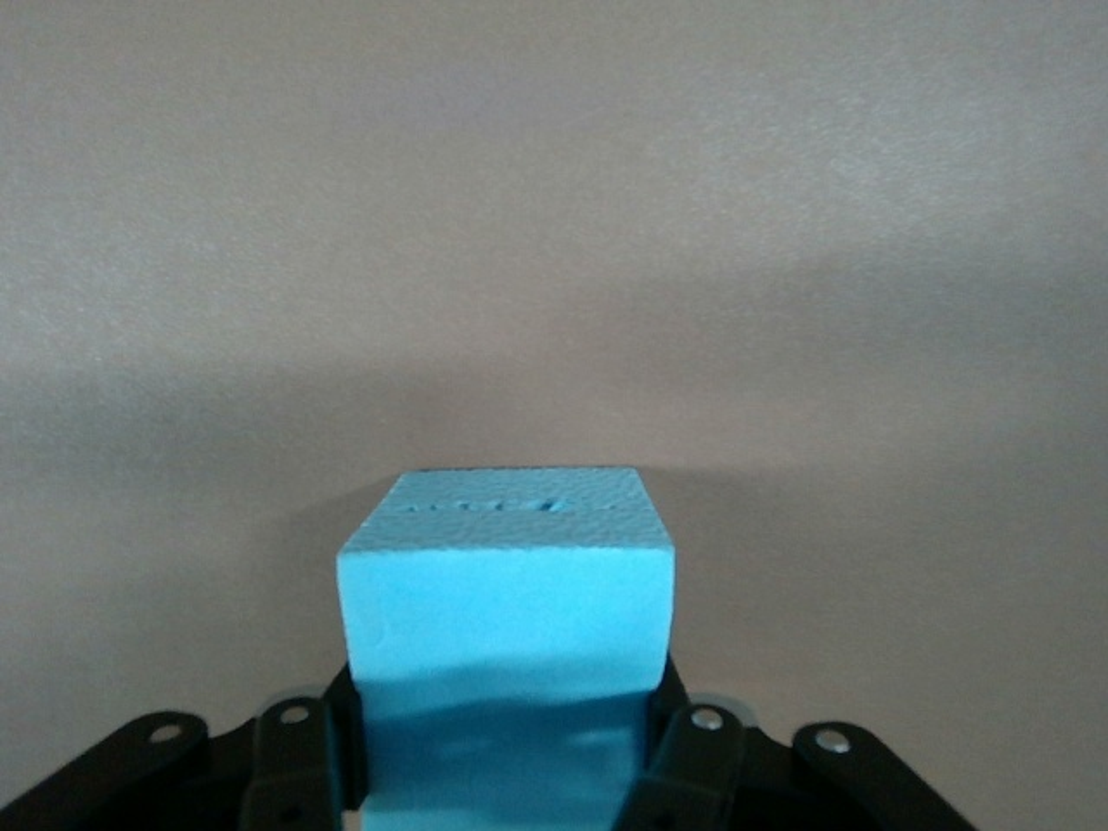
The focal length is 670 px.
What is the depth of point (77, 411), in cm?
16.5
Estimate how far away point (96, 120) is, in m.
0.153
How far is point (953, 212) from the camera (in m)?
0.163
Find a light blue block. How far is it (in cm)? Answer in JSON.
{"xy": [506, 596], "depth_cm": 12.0}
